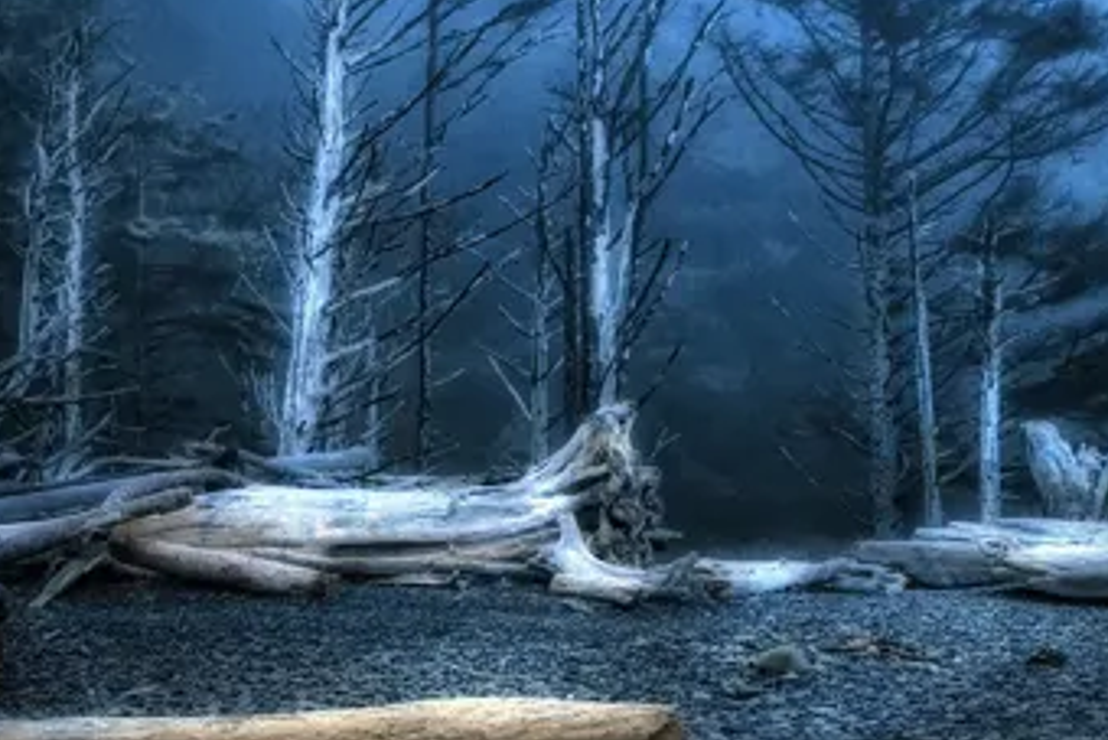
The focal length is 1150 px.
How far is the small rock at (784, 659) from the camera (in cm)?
489.5
